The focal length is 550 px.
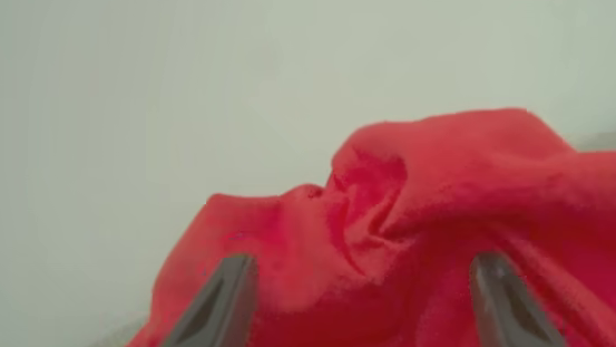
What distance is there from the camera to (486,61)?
45.5 cm

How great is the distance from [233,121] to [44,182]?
0.431 ft

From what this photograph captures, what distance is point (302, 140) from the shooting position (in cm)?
43.9

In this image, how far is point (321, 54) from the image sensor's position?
41.6 centimetres

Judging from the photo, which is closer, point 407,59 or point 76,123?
point 76,123

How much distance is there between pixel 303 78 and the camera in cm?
42.1

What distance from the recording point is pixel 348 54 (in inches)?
16.61

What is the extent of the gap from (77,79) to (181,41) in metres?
0.068

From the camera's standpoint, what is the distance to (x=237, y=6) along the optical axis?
1.270ft

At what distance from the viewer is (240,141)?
424 mm

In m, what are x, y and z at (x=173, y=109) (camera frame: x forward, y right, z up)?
(0.399, -0.090, 0.042)

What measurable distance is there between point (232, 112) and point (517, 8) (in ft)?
0.794

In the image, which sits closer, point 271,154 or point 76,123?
point 76,123

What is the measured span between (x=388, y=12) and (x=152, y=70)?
17.1 centimetres

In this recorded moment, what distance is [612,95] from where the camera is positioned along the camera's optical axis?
1.670ft

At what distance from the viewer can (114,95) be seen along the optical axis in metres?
0.383

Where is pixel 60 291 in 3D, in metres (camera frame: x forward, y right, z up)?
(0.421, -0.181, -0.088)

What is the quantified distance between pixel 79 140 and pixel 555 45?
0.383 metres

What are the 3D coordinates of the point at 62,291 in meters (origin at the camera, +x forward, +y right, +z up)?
(0.422, -0.180, -0.088)

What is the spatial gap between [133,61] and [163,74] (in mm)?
19
